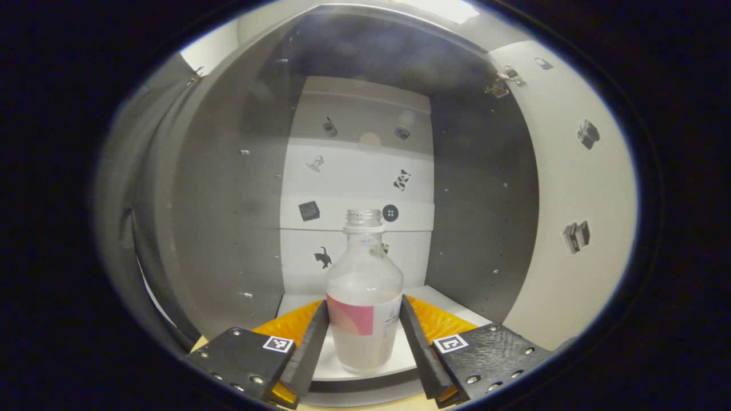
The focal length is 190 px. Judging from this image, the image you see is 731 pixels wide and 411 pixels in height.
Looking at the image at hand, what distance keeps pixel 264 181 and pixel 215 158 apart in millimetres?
150

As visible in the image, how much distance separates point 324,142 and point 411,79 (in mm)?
338

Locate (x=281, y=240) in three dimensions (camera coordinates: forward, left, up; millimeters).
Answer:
(384, 189, -86)

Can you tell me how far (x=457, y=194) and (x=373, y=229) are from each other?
13.41 inches

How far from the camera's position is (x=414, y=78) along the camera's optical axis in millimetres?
384

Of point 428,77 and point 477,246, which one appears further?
point 428,77

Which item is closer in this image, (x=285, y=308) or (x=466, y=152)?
(x=285, y=308)

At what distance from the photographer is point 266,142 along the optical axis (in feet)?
0.750

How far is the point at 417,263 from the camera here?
46.7 centimetres

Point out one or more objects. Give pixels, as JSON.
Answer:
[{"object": "clear capless bottle", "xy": [364, 297]}]

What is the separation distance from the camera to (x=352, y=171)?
1.409 feet

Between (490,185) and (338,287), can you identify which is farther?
(490,185)

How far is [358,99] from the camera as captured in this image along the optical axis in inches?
17.29

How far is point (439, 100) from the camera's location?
433 millimetres

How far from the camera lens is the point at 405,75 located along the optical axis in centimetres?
37.2

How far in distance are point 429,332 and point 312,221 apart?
361 mm

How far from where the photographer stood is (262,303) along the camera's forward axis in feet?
0.674

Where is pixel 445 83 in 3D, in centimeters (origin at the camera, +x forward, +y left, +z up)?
(36.9, -23.5, 40.6)
